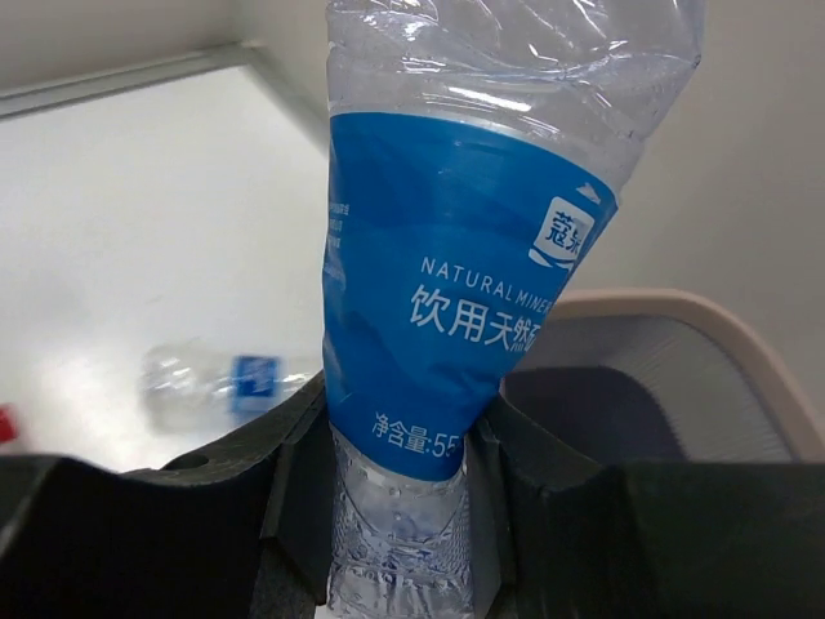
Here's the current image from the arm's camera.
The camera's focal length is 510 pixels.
> Planning a pinch grasp on the blue label located at (462, 226): how wide is it in millimeters? Answer in JSON.
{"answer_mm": 45}
> How much distance separates the camera from the blue label located at (462, 226) in millimeters? Answer in JSON.
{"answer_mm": 83}
> Guess how far the bottle located at (491, 121) is from the lens. (in millimeters) Answer in JSON.
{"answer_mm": 80}
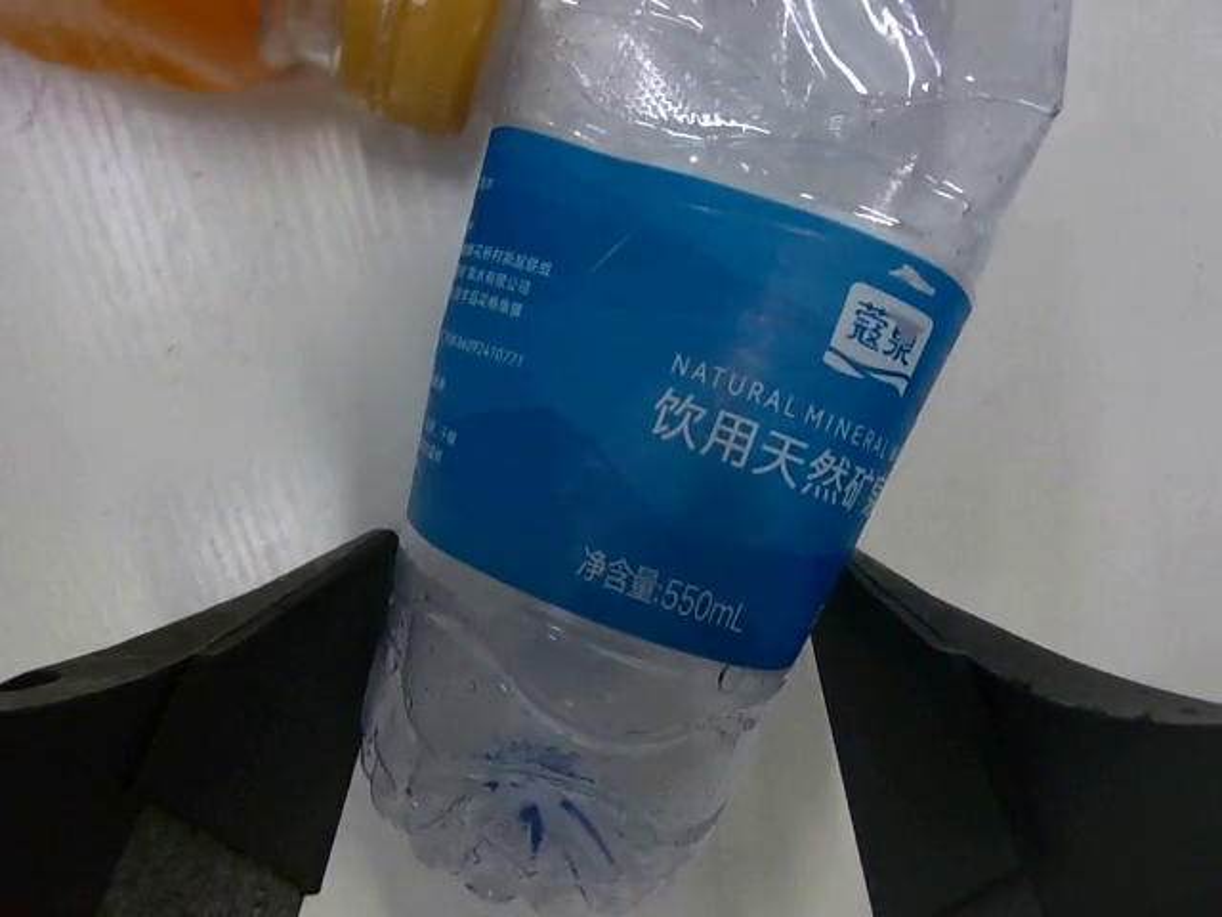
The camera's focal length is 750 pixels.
> How much distance separates the camera from the blue label in millimeters? Answer in JSON.
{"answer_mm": 99}
> Guess how far the bottle located at (739, 201) is from the lens. (in millimeters) Answer in JSON.
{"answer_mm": 98}
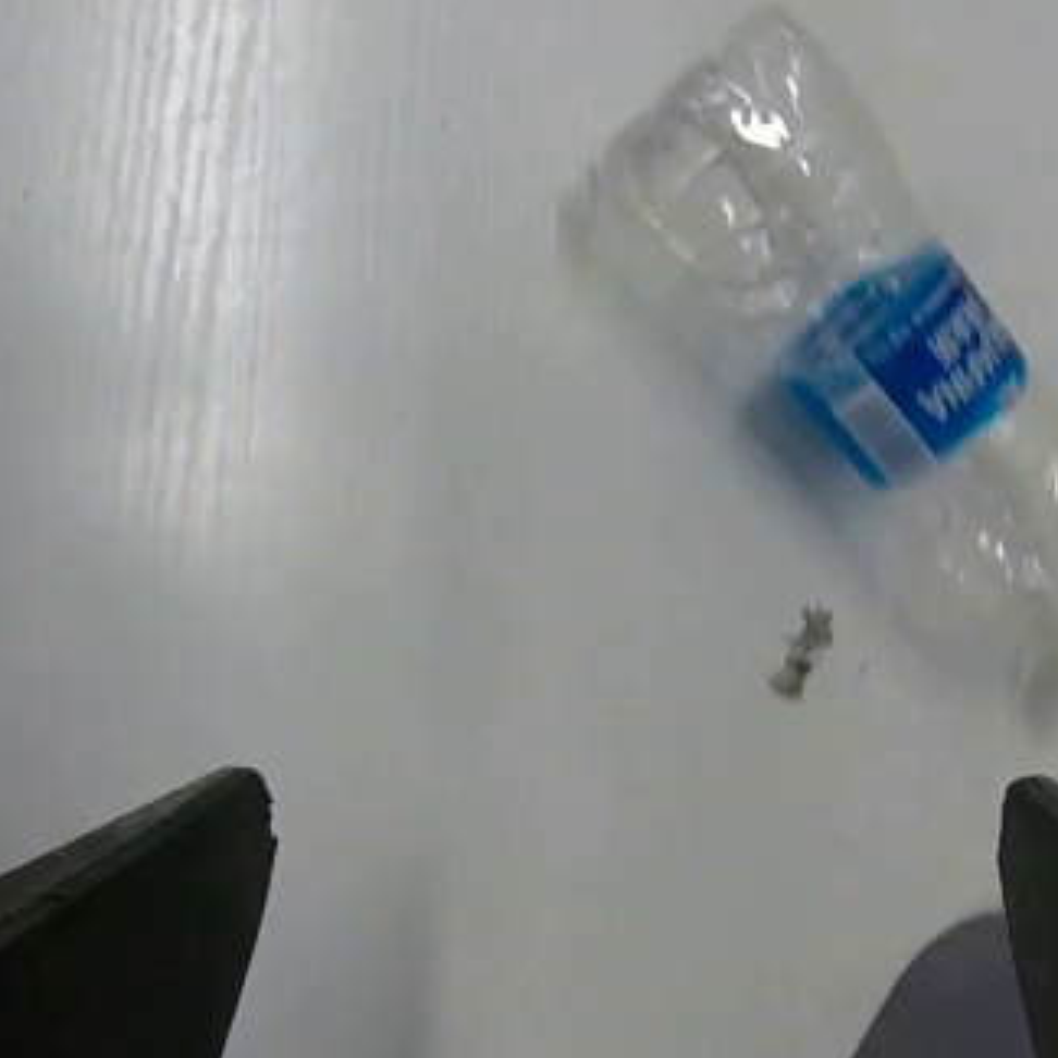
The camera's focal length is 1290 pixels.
> How much distance separates the camera from the blue label in millimeters? Answer in JSON.
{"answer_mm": 335}
> Guess how far the bottle is from the lens. (in millimeters) Answer in JSON.
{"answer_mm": 377}
